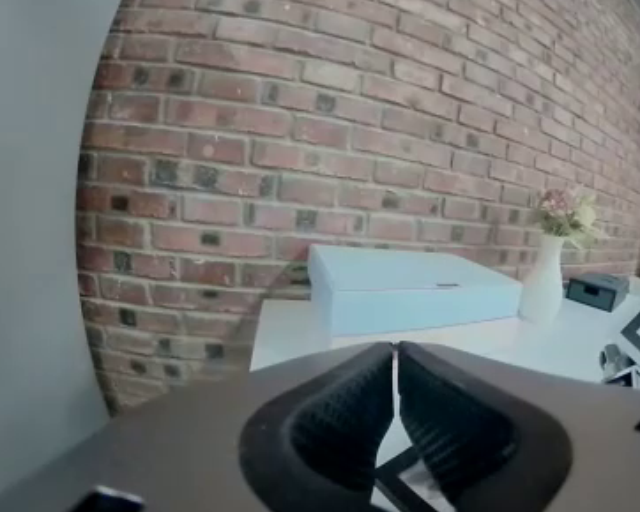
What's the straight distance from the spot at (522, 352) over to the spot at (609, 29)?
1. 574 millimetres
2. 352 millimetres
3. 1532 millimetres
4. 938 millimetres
3. 1532 millimetres
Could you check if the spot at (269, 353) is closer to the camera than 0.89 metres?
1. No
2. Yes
2. Yes
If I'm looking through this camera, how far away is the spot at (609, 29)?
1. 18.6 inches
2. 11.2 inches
1. 18.6 inches
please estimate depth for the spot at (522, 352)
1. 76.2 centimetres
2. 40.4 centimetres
2. 40.4 centimetres
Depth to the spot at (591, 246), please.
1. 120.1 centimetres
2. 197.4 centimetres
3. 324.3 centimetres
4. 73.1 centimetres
4. 73.1 centimetres
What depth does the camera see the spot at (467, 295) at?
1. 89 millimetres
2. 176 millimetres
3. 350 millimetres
3. 350 millimetres
